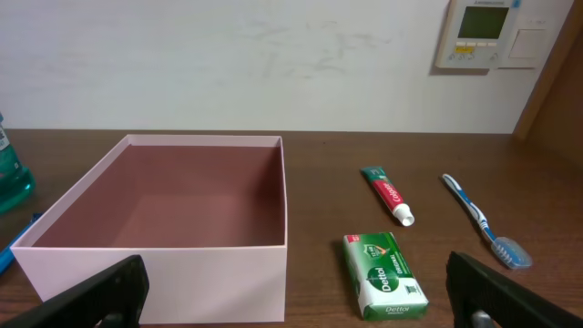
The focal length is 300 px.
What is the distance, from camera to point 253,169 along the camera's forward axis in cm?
39.7

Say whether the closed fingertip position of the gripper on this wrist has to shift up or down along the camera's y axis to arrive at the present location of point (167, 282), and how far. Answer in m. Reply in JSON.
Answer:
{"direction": "down", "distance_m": 0.056}

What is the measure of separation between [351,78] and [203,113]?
0.307 metres

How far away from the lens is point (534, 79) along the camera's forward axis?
0.618 metres

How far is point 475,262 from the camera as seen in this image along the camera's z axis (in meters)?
0.082

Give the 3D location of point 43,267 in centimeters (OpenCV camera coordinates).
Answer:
(-17.1, 7.3, 20.4)

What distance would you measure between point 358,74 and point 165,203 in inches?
16.78

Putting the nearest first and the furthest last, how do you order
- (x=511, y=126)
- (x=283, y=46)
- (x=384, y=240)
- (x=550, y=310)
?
(x=550, y=310), (x=384, y=240), (x=283, y=46), (x=511, y=126)

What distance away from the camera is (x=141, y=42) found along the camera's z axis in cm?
53.0

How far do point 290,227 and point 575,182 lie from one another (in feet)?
1.624

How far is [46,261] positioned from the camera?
0.202m

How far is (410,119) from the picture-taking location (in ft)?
2.109

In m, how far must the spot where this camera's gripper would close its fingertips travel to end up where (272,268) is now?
0.137

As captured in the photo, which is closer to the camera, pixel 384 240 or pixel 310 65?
pixel 384 240

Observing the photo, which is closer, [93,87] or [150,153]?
[150,153]

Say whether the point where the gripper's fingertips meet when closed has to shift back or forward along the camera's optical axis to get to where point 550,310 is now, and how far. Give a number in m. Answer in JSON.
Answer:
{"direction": "back", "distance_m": 0.034}

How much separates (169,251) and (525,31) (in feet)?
2.377

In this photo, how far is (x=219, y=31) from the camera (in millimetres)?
530

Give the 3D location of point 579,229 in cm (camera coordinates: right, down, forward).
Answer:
(37.9, 8.6, 38.2)

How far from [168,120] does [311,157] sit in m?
0.311

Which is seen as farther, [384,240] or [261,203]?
[261,203]

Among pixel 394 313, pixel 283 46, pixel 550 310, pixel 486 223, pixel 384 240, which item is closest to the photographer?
pixel 550 310

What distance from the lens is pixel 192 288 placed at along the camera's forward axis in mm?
228

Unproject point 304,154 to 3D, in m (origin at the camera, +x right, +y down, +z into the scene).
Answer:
(0.029, -0.015, 0.539)

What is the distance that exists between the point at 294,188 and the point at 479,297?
0.369 metres

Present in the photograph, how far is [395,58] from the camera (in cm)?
57.6

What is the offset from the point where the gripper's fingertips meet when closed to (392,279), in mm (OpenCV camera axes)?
(94, 71, 172)
